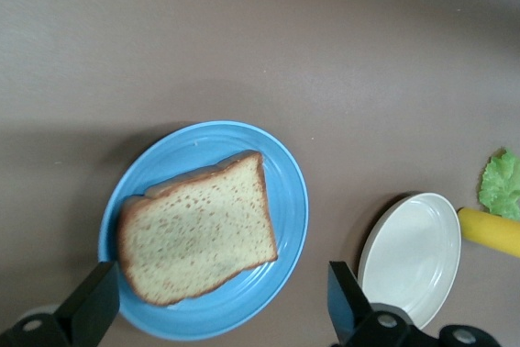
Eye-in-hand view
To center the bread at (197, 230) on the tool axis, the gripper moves 33 millimetres to the left and 34 millimetres down.
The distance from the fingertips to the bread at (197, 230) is 148 millimetres.
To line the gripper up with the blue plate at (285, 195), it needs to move 50 millimetres to the right.
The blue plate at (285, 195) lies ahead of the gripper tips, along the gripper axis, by 201 millimetres.
